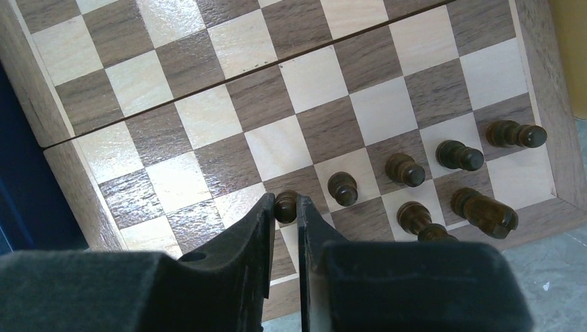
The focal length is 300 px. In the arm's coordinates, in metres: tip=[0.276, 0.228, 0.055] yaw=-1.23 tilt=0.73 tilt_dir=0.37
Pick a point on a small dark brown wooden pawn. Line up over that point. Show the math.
Small dark brown wooden pawn: pixel (508, 134)
Going straight down, the gripper lands at: (287, 202)
Error right in the picture ≈ 0.112 m
Error up in the picture ≈ 0.034 m
Picture right, in the arm's axes = (cos(yaw), sin(yaw)) = (cos(-1.23), sin(-1.23)) = (0.334, -0.942)
Picture up, in the arm's axes = (-sin(yaw), cos(yaw)) = (0.942, 0.334)
Move = error right × picture right + error up × picture up = 0.112 × (0.334, -0.942) + 0.034 × (0.942, 0.334) = (0.069, -0.094) m
New position = tip + move = (0.276, 0.228) + (0.069, -0.094) = (0.345, 0.134) m
Length of the move = √(0.069² + (-0.094)²) = 0.117 m
Lined up before moving (within 0.02 m)? 0.117 ≥ 0.02, so no
